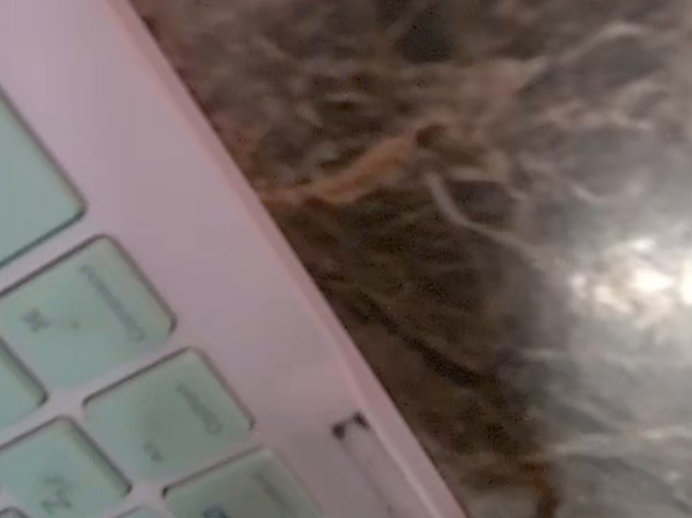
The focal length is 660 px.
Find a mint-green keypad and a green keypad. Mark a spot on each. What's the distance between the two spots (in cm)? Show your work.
Mint-green keypad: at (82, 316), depth ≈ 8.2 cm
Green keypad: at (49, 467), depth ≈ 9.1 cm
Gap across the image ≈ 2.3 cm
Depth gap = 9.1 - 8.2 = 0.9 cm
Distance = √(gap across the image² + depth gap²) = √(2.3² + 0.9²) = 2.5 cm
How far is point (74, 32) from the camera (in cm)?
6.9
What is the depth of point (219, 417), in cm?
8.7
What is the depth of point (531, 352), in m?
0.085
